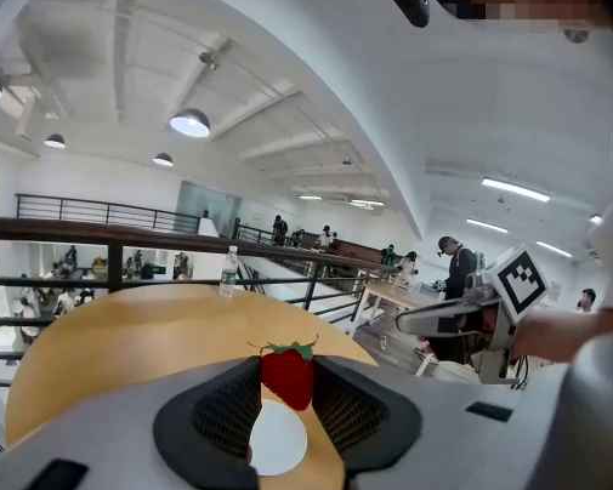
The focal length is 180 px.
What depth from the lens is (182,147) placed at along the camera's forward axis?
180.24 inches

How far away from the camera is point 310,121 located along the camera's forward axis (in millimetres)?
3743

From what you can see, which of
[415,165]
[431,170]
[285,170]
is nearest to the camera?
[415,165]

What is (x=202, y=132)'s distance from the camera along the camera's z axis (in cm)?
199.9

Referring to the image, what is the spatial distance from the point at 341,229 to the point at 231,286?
6311 mm

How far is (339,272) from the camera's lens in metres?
4.740

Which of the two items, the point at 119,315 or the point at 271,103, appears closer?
the point at 119,315

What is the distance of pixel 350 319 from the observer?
2332 millimetres

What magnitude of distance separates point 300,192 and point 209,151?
11.732 ft

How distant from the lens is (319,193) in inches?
264.62

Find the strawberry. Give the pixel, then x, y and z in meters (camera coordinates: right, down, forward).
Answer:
(288, 375), at (-0.009, 0.077, 0.092)

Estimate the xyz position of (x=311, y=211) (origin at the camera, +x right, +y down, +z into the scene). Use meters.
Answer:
(0.200, -1.328, 7.269)

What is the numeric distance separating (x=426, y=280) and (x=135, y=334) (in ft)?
22.055

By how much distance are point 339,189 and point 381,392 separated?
6752mm

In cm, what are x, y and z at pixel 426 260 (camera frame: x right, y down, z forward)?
(390.9, 41.9, 547.6)

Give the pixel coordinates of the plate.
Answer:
(277, 439)

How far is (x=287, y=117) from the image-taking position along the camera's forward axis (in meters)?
3.788

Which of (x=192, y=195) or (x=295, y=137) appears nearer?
(x=295, y=137)

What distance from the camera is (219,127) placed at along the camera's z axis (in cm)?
445.9
